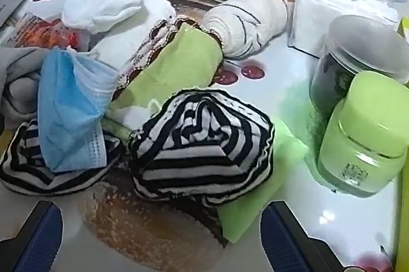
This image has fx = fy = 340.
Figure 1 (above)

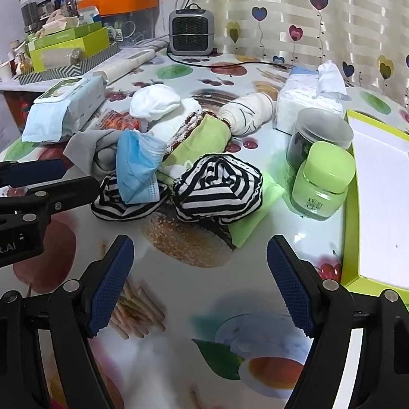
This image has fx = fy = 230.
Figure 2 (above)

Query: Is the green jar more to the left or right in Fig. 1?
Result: Right.
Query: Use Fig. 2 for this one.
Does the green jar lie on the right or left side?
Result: Right.
